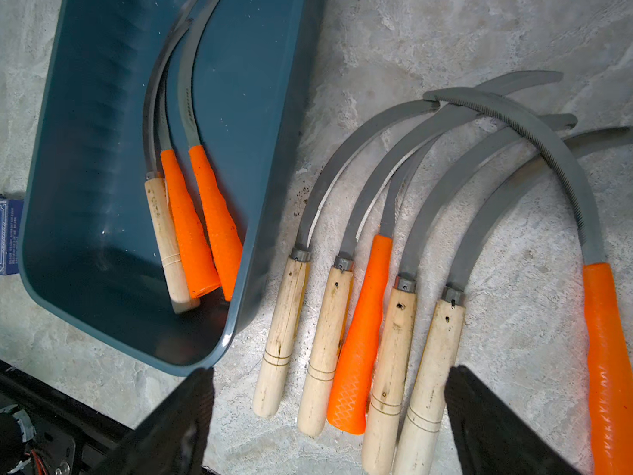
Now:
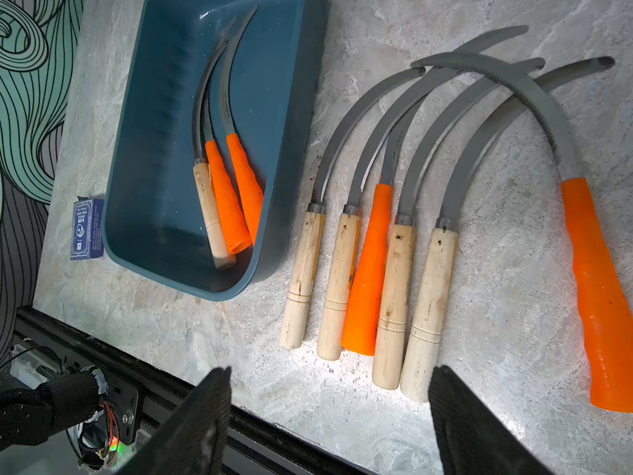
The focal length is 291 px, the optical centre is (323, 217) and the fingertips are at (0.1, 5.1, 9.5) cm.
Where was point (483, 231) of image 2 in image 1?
[492, 304]
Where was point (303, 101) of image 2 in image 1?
[290, 120]
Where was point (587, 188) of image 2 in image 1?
[610, 275]
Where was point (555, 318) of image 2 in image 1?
[560, 407]
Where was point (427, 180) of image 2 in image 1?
[433, 237]
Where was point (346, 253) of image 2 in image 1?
[337, 315]
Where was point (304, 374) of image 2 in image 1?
[279, 437]
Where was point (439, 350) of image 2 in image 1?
[438, 438]
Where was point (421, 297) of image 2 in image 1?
[422, 379]
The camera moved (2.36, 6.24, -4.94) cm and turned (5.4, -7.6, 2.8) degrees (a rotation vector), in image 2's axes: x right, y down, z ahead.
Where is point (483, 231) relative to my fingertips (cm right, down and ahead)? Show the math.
Match in image 1: (492, 304)
Lens distortion: small
With the camera's turn undone = (492, 304) rotated by (-5.4, 7.6, -2.8) degrees = (561, 334)
Parallax in y = 334 - 231 = 103 px
Pixels from centre = 334 - 217 = 117 px
Depth = (focal length * move down - pixels from centre * move ahead) / parallax = (291 * 6.24 - 117 * (-4.94)) / 103 = (1815.84 - (-577.98)) / 103 = 2393.82 / 103 = 23.2 cm
Right of the camera ~ 12.6 cm
Down from the camera ~ 1.0 cm
From the fingertips = (right, down, depth) - fingertips = (12.6, 1.0, 23.2) - (0.1, 5.1, 9.5) = (12.5, -4.1, 13.7) cm
Between the fingers? no
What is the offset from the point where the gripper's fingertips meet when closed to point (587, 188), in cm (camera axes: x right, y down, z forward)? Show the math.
Match in image 1: (610, 275)
Lens distortion: small
With the camera's turn undone = (610, 275) rotated by (-5.4, 7.6, -2.8) degrees = (711, 298)
Parallax in x = 711 - 587 = 124 px
Pixels from centre = 711 - 323 = 388 px
Depth = (focal length * move right - pixels from centre * move ahead) / parallax = (291 * 2.36 - 388 * (-4.94)) / 124 = (686.76 - (-1916.72)) / 124 = 2603.48 / 124 = 21.0 cm
Right of the camera = (x - centre x) * depth / focal length = (587 - 323) * 21.0 / 291 = 19.1 cm
Down from the camera = (y - centre y) * depth / focal length = (188 - 217) * 21.0 / 291 = -2.1 cm
From the fingertips = (right, down, depth) - fingertips = (19.1, -2.1, 21.0) - (0.1, 5.1, 9.5) = (19.0, -7.2, 11.5) cm
Between the fingers? no
